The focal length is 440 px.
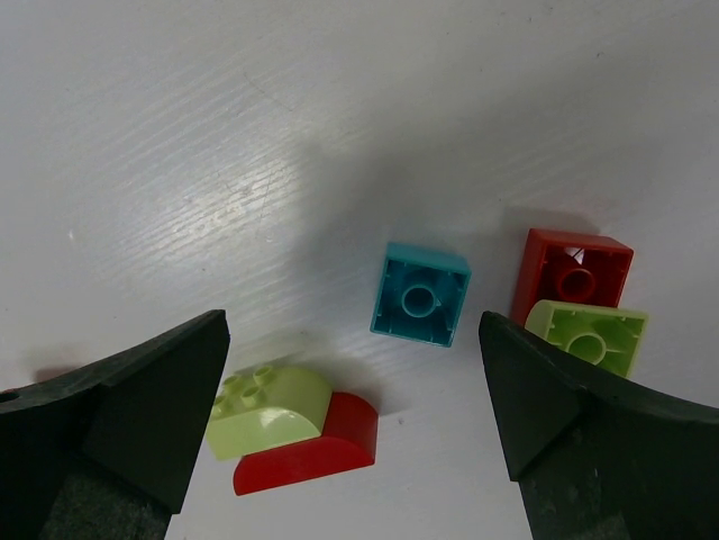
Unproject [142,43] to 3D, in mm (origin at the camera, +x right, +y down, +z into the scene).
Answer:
(-85, -84, 163)

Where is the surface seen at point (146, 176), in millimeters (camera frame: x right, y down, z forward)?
(-91, -37, 179)

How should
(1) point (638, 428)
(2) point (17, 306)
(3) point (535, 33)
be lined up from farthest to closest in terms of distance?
(2) point (17, 306) → (3) point (535, 33) → (1) point (638, 428)

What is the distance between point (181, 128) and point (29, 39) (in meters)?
0.06

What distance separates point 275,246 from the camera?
18.4 cm

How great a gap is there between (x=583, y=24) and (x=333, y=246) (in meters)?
0.12

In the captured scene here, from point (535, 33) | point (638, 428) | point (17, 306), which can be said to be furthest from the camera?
point (17, 306)

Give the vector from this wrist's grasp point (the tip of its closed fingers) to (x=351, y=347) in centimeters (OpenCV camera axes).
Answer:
(-0.2, 1.6, 4.7)

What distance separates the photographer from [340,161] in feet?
0.56

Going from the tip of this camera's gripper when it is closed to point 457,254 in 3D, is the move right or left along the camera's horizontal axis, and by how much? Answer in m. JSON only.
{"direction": "right", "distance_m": 0.042}

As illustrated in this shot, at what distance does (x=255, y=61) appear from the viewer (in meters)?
0.16

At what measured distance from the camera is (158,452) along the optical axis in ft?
0.34

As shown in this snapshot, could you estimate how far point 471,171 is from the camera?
16.9cm

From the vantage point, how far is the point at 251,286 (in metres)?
0.19

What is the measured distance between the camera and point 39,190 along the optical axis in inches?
7.24

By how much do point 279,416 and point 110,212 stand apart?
0.11 metres

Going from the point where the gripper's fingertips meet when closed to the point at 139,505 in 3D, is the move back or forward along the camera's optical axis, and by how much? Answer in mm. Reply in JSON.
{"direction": "back", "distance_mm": 55}

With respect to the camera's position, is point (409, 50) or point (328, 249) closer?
point (409, 50)

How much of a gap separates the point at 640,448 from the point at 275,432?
0.467ft

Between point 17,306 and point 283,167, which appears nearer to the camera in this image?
point 283,167

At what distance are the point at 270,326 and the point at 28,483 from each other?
0.13 m

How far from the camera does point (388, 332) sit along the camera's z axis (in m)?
0.17

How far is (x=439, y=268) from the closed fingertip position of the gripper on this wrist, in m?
0.04

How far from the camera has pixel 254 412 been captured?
17.3 centimetres

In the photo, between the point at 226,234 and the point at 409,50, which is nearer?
the point at 409,50

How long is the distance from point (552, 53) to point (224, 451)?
198 millimetres

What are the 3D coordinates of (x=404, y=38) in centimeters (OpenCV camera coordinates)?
(1.3, -8.1, 15.6)
